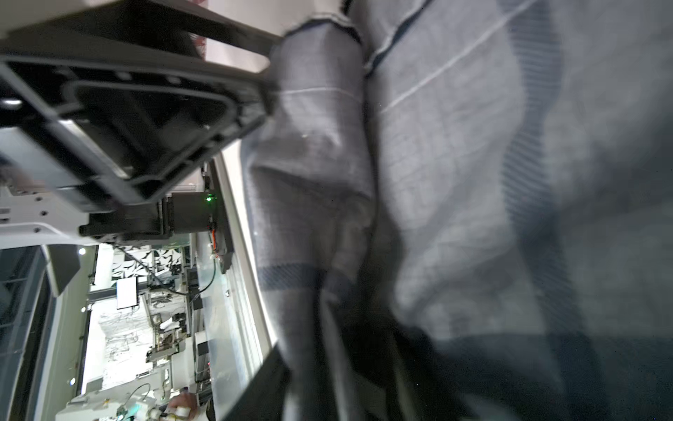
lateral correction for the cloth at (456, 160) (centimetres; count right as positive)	3.2
